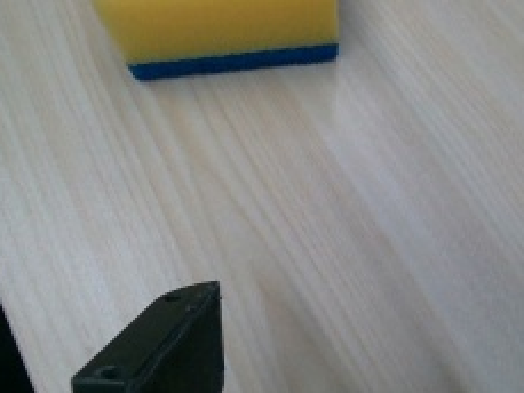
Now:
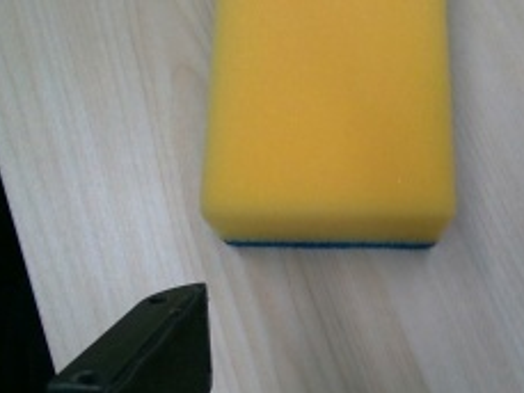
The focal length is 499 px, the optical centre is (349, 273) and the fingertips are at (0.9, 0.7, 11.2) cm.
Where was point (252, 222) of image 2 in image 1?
[148, 20]
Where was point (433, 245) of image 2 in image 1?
[337, 53]
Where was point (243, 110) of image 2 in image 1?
out of view
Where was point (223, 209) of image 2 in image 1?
[114, 3]
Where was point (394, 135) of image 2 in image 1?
out of view
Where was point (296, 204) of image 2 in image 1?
out of view
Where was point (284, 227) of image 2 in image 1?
[181, 25]
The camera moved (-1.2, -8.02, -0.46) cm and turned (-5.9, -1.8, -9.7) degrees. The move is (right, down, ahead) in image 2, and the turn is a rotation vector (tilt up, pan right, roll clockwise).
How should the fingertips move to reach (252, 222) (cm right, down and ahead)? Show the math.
Match in image 1: (148, 20)
Lens distortion: small
Corrected for the turn = (148, 20) rotated by (5.9, 1.8, 9.7) degrees = (206, -76)
Disparity in y = -76 - 222 = -298 px
Pixels from centre = -76 - 273 = -349 px
Depth = (focal length * move down - pixels from centre * move ahead) / disparity = (499 * (-8.02) - (-349) * (-0.46)) / (-298) = (-4001.98 - 160.54) / (-298) = -4162.52 / (-298) = 14.0 cm
Right of the camera = (x - centre x) * depth / focal length = (252 - 349) * 14.0 / 499 = -2.7 cm
Down from the camera = (y - centre y) * depth / focal length = (222 - 273) * 14.0 / 499 = -1.4 cm
From the fingertips = (right, down, depth) - fingertips = (-2.7, -1.4, 14.0) - (0.9, 0.7, 11.2) = (-3.6, -2.1, 2.8) cm
Would the fingertips close on that exact spot? no
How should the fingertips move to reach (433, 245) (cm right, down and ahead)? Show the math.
Match in image 1: (337, 53)
Lens distortion: small
Corrected for the turn = (337, 53) rotated by (5.9, 1.8, 9.7) degrees = (396, -9)
Disparity in y = -9 - 245 = -254 px
Pixels from centre = -9 - 273 = -282 px
Depth = (focal length * move down - pixels from centre * move ahead) / disparity = (499 * (-8.02) - (-282) * (-0.46)) / (-254) = (-4001.98 - 129.72) / (-254) = -4131.7 / (-254) = 16.3 cm
Right of the camera = (x - centre x) * depth / focal length = (433 - 349) * 16.3 / 499 = 2.7 cm
Down from the camera = (y - centre y) * depth / focal length = (245 - 273) * 16.3 / 499 = -0.9 cm
From the fingertips = (right, down, depth) - fingertips = (2.7, -0.9, 16.3) - (0.9, 0.7, 11.2) = (1.8, -1.6, 5.1) cm
Would the fingertips close on that exact spot? no
